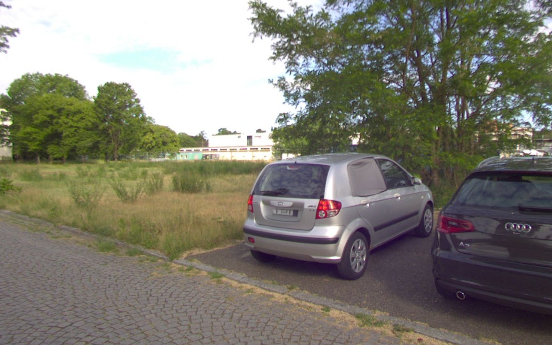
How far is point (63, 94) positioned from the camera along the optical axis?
258 ft

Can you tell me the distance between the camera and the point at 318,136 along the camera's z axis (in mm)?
10132

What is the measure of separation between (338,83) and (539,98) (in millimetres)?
5505

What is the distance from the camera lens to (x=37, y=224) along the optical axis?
9843 mm

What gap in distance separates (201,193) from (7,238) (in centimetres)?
762

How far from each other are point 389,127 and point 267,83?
441cm

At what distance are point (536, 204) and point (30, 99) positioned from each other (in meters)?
75.6

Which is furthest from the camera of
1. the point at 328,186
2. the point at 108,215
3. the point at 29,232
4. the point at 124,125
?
the point at 124,125

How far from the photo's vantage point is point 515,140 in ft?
48.7

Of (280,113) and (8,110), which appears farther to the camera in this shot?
(8,110)

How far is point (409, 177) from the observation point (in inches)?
246

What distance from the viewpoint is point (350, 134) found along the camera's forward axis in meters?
8.35

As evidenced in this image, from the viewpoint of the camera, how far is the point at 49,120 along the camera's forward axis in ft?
208

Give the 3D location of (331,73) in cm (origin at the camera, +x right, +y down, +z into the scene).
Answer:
(120, -207, 842)

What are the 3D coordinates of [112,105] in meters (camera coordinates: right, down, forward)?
(-21.60, -8.70, 54.10)

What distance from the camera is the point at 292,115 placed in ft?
37.1

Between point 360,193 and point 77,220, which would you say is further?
point 77,220

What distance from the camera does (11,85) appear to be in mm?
81612

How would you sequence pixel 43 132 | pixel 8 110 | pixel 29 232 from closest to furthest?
pixel 29 232 < pixel 43 132 < pixel 8 110

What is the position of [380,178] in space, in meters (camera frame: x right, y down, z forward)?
(1.44, 0.09, 5.42)

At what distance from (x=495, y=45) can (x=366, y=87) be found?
9.43ft

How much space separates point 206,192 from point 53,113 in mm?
57184

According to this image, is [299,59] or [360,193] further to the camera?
[299,59]
